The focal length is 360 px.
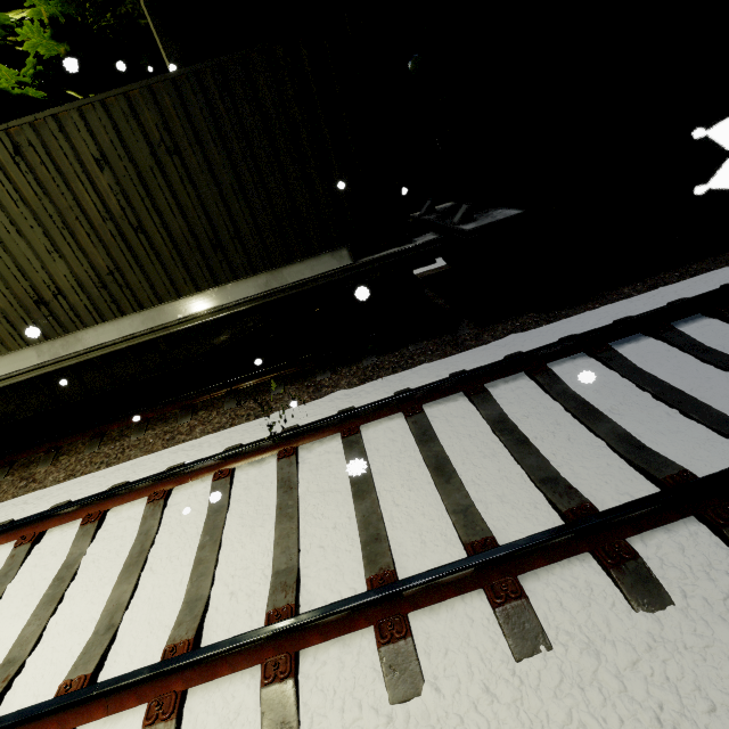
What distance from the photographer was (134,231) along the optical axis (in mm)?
4773

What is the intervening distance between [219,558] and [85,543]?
1.73 metres

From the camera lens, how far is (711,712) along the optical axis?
5.84 ft

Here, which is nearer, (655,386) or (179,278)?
(655,386)

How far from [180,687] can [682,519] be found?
11.6 feet

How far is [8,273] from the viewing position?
15.7ft

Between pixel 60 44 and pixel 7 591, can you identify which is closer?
pixel 7 591

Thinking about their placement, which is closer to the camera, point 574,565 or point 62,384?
point 574,565

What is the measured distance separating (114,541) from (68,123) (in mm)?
4728

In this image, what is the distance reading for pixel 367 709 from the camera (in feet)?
6.82

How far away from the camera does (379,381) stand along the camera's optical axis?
5.39 meters

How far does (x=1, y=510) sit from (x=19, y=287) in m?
3.11

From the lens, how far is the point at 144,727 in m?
2.24

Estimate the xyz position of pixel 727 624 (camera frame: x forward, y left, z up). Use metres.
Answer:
(2.00, -1.99, -1.42)

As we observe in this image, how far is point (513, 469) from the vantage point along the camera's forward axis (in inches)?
128

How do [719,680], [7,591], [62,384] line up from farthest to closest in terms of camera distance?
[62,384], [7,591], [719,680]

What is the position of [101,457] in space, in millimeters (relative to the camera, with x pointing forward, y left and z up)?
(5582, 4021, -1422)

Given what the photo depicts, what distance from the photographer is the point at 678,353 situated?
3.96 metres

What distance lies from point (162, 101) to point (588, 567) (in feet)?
20.1

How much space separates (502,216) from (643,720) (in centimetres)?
520

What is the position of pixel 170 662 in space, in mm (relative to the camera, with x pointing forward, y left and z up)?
(2355, 1255, -1925)

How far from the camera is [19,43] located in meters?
7.98

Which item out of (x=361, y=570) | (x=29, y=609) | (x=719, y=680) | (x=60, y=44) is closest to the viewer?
(x=719, y=680)
